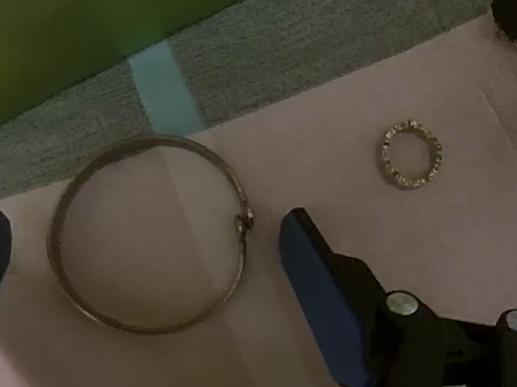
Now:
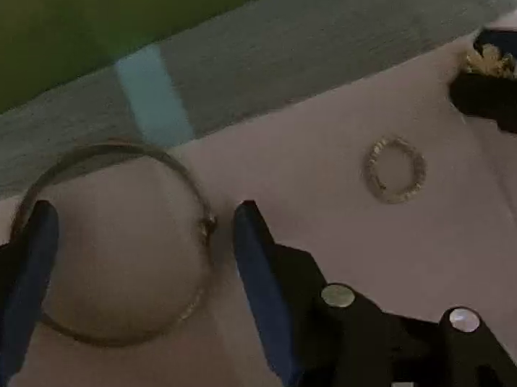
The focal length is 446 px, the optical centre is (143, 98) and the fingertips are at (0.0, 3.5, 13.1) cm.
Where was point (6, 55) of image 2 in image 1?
[22, 58]
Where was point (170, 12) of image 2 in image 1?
[182, 5]
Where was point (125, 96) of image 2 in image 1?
[136, 90]
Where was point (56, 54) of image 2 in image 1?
[70, 54]
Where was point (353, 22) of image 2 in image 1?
[367, 6]
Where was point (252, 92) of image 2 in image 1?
[263, 81]
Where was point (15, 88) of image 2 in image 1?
[34, 87]
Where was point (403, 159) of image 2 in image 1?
[418, 143]
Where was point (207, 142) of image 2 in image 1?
[218, 132]
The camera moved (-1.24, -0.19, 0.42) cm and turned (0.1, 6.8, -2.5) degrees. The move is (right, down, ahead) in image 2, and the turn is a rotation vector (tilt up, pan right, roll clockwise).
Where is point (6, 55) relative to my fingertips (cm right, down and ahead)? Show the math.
Same point in image 1: (22, 58)
Lens distortion: small
With the camera's turn undone = (22, 58) rotated by (-0.1, -6.8, 2.5) degrees = (-35, 51)
Parallax in x = -35 - 6 = -41 px
Pixels from centre = -35 - 143 = -178 px
Depth = (focal length * move right - pixels from centre * move ahead) / parallax = (446 * (-1.24) - (-178) * 0.42) / (-41) = (-553.04 - (-74.76)) / (-41) = -478.28 / (-41) = 11.7 cm
Right of the camera = (x - centre x) * depth / focal length = (6 - 143) * 11.7 / 446 = -3.6 cm
Down from the camera = (y - centre y) * depth / focal length = (55 - 98) * 11.7 / 446 = -1.1 cm
From the fingertips = (right, down, depth) - fingertips = (-3.6, -1.1, 11.7) - (0.0, 3.5, 13.1) = (-3.6, -4.6, -1.4) cm
Between the fingers? no
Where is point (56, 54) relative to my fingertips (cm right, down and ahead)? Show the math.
Same point in image 1: (70, 54)
Lens distortion: small
With the camera's turn undone = (70, 54) rotated by (-0.1, -6.8, 2.5) degrees = (16, 49)
Parallax in x = 16 - 56 = -40 px
Pixels from centre = 16 - 143 = -127 px
Depth = (focal length * move right - pixels from centre * move ahead) / parallax = (446 * (-1.24) - (-127) * 0.42) / (-40) = (-553.04 - (-53.34)) / (-40) = -499.7 / (-40) = 12.5 cm
Right of the camera = (x - centre x) * depth / focal length = (56 - 143) * 12.5 / 446 = -2.4 cm
Down from the camera = (y - centre y) * depth / focal length = (54 - 98) * 12.5 / 446 = -1.2 cm
From the fingertips = (right, down, depth) - fingertips = (-2.4, -1.2, 12.5) - (0.0, 3.5, 13.1) = (-2.4, -4.7, -0.6) cm
Between the fingers? no
